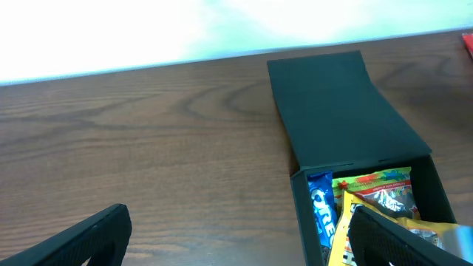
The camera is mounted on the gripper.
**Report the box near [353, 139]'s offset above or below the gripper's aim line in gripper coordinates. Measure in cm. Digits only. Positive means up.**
-10.3

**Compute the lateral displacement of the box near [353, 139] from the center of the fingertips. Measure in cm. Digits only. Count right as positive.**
+18.2

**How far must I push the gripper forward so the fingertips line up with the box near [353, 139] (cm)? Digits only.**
26.5

